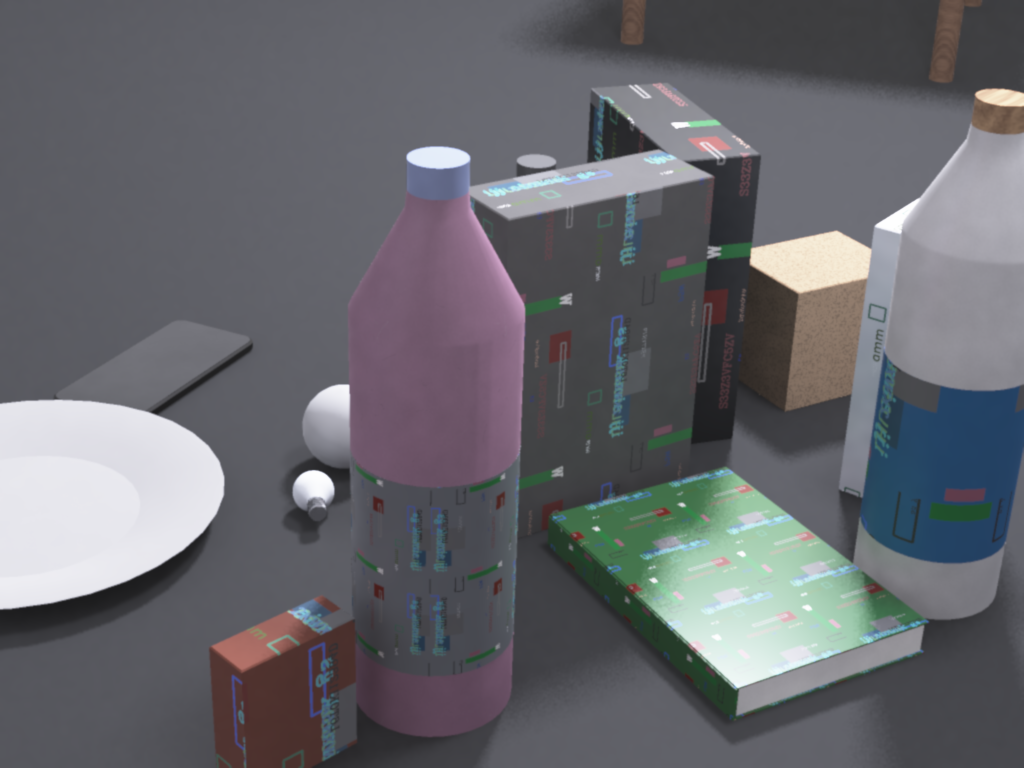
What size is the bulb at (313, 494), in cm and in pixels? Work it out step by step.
Actual size ≈ 2.6 cm
Opposite edges: (301, 508), (329, 479)
Size in pixels = √((329 - 301)² + (508 - 479)²) = 40 px
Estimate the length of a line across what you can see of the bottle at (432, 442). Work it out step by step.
Actual size ≈ 8.5 cm
Opposite edges: (350, 442), (519, 442)
Size in pixels = 519 - 350 = 169 px
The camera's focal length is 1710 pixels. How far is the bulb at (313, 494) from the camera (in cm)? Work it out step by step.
Distance from the camera = focal length × actual size / size in pixels = 1710 × 2.6 / 40 = 111.2 cm
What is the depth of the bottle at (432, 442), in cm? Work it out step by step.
Distance from the camera = focal length × actual size / size in pixels = 1710 × 8.5 / 169 = 86.0 cm
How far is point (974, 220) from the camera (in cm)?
92.5
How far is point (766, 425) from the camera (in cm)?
124.1
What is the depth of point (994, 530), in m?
1.01
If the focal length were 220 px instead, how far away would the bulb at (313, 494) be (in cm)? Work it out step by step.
Distance from the camera = focal length × actual size / size in pixels = 220 × 2.6 / 40 = 14.3 cm
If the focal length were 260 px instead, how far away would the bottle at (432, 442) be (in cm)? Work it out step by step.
Distance from the camera = focal length × actual size / size in pixels = 260 × 8.5 / 169 = 13.1 cm
